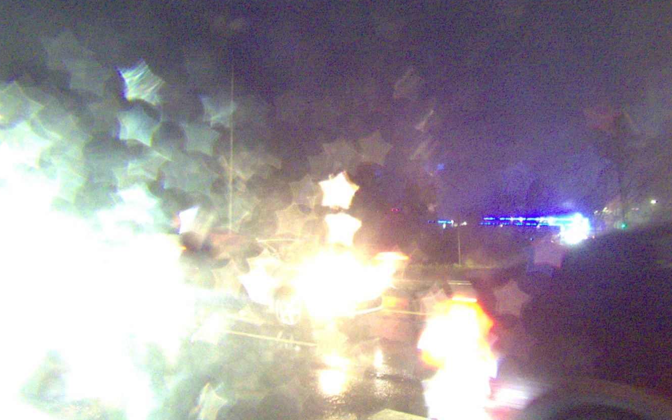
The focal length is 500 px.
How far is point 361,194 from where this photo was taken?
42.9 meters

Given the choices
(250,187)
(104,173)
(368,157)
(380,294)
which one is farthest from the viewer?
(104,173)

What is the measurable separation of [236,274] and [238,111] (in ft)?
21.6

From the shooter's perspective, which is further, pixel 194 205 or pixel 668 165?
pixel 194 205

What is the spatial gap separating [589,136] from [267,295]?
93.6 ft

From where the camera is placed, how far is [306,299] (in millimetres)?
7550

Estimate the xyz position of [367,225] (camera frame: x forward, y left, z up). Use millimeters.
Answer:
(37923, -2354, -1114)

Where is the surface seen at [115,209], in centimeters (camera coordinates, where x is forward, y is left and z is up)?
(6016, 2543, 4)

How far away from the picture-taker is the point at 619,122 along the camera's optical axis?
97.0 ft

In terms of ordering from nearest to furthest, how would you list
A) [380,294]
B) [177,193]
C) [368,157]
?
[380,294] → [368,157] → [177,193]

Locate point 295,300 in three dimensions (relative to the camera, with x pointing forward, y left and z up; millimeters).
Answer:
(7639, 612, -1328)

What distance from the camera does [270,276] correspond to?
8.06 meters

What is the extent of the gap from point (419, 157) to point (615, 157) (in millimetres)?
16115

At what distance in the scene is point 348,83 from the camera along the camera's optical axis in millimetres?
2227

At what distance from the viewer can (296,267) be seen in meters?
7.97

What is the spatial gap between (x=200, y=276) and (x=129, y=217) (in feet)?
162

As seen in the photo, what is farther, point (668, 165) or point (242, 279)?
point (668, 165)

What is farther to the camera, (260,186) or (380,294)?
(260,186)

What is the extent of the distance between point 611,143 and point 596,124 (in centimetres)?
195

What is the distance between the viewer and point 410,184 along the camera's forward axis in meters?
41.4

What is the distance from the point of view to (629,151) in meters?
27.0

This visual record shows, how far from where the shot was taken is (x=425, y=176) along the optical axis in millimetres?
41893

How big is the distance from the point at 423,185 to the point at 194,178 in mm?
24769
